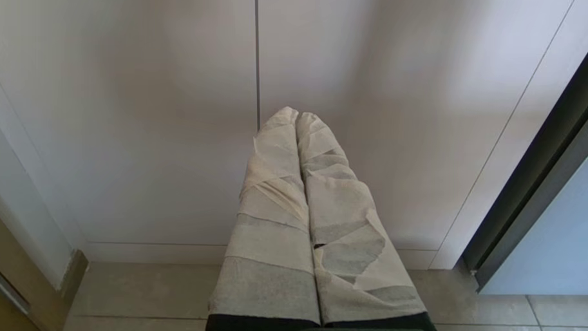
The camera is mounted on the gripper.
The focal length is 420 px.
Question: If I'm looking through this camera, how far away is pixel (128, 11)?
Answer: 0.594 meters

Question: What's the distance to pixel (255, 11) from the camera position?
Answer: 0.612 meters

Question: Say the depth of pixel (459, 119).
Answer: 0.798 meters

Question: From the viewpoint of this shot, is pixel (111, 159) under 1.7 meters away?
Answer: Yes

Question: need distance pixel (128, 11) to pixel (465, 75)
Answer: 0.551 meters

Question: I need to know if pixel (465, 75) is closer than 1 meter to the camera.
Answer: Yes

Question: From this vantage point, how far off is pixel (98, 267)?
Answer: 1.097 meters

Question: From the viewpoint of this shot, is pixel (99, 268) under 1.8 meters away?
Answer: Yes

